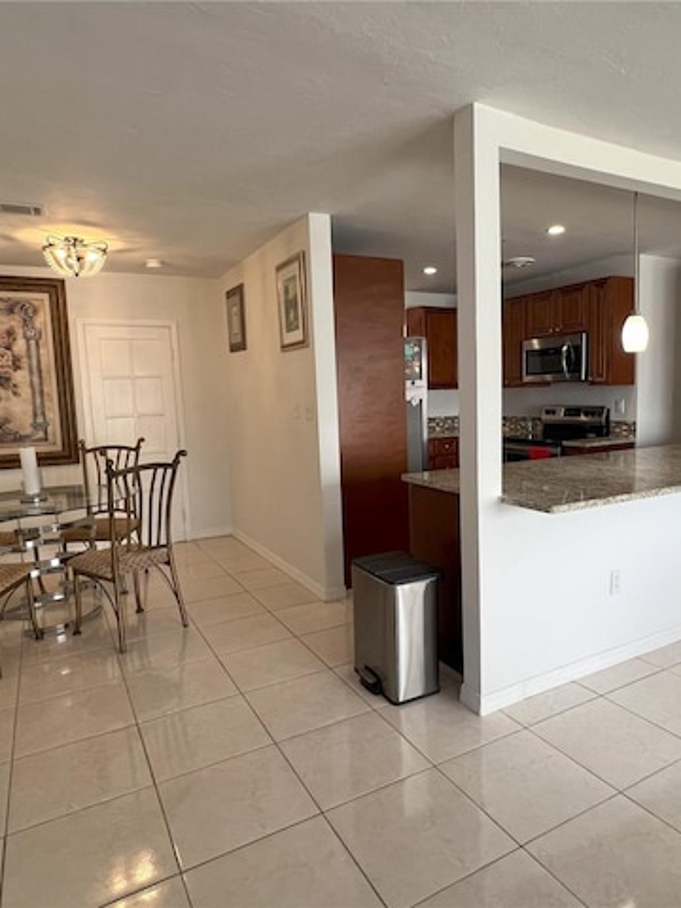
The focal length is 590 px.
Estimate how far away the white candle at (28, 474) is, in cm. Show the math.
Endpoints: (27, 446), (33, 497)
Physical span: about 30.3 cm
Span in pixels = sqrt((33 - 27)^2 + (497 - 446)^2) = 51 px
Distance = focal length * physical span / span in pixels = 590 * 30.3 / 51 = 350.5 cm
